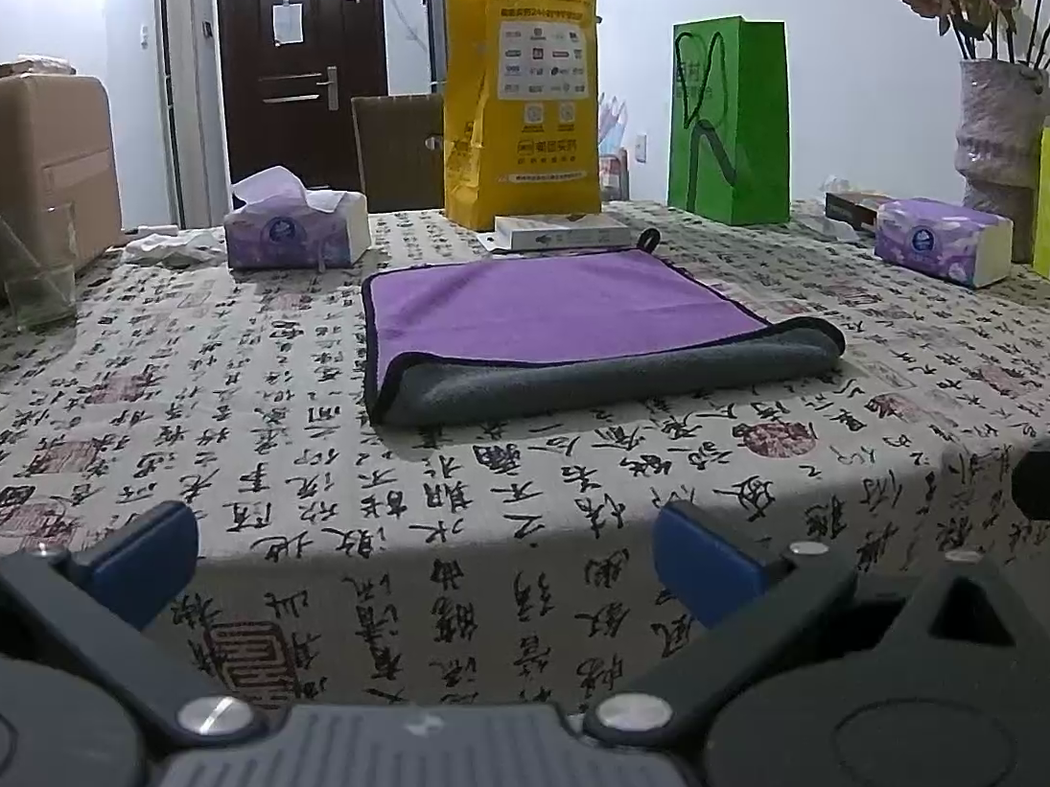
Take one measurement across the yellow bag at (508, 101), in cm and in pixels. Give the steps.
True span ≈ 19.1 cm
Edges: (445, 103), (597, 100)
Apparent span = sqrt((597 - 445)^2 + (103 - 100)^2) = 152 px
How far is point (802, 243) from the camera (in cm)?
75.1
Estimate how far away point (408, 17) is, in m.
4.62
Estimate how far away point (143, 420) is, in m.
0.40
